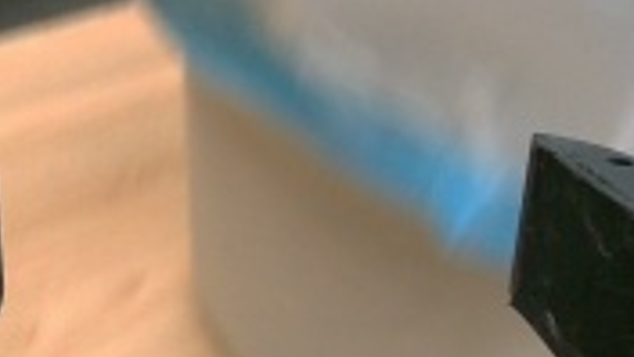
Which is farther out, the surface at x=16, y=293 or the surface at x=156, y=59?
the surface at x=156, y=59
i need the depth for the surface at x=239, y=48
18.3 cm
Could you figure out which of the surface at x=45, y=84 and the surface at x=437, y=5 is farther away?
the surface at x=45, y=84
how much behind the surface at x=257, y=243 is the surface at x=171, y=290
6.7 cm
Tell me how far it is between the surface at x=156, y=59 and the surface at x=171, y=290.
19.0 cm
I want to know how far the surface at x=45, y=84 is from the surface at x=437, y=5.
33.8 cm
